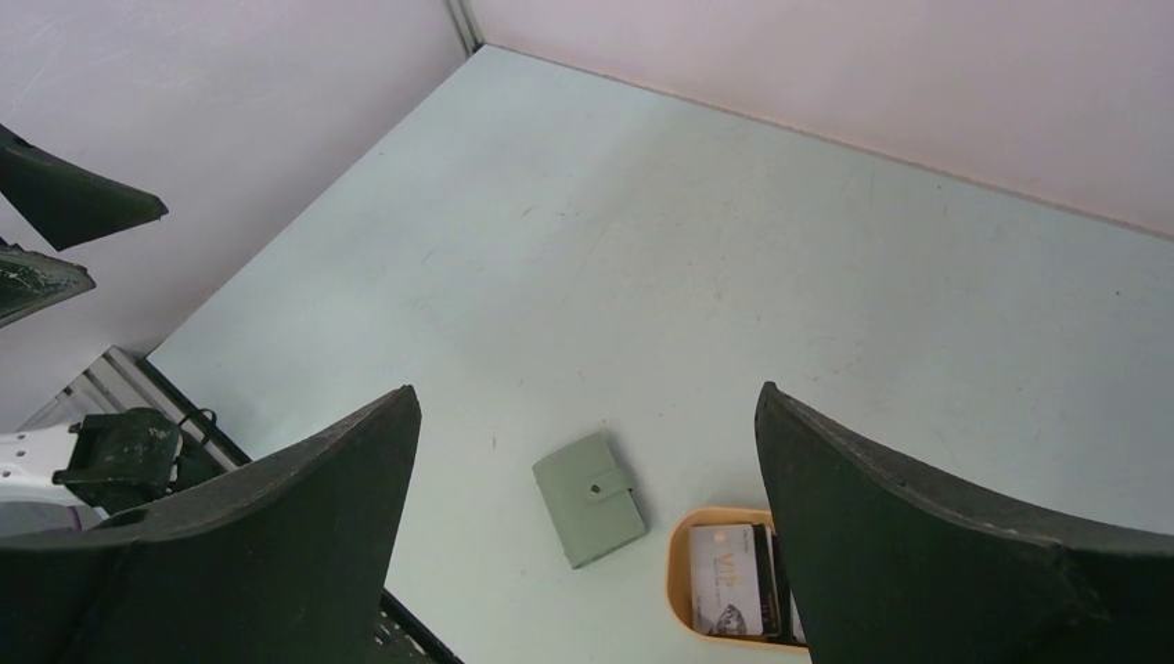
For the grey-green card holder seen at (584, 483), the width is 8.2 cm.
